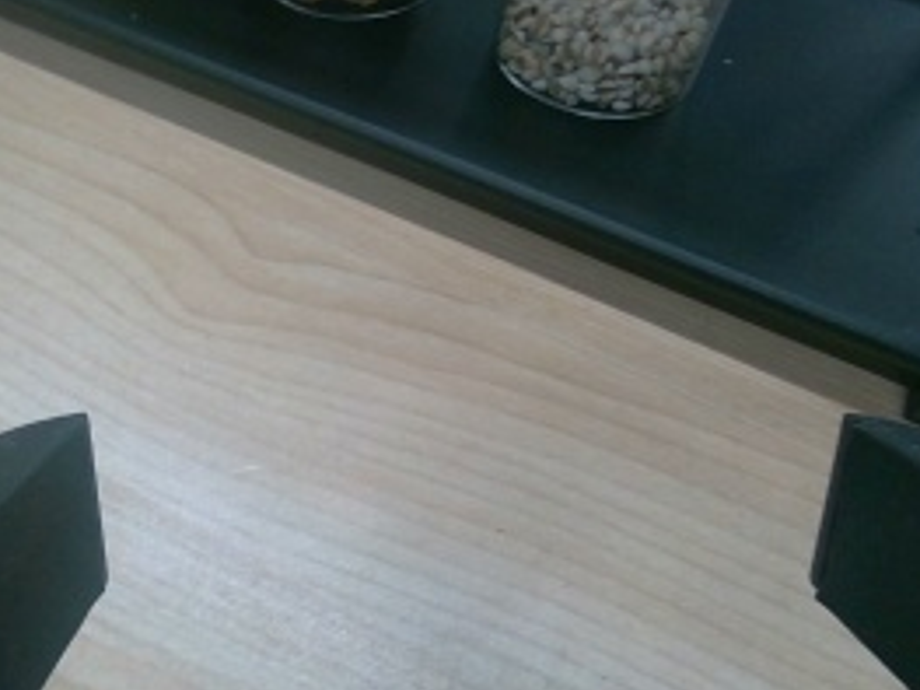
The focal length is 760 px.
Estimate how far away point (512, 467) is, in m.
0.174
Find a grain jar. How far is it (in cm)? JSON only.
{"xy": [613, 33], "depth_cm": 20.8}
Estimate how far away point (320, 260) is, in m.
0.205
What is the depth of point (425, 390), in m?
0.184
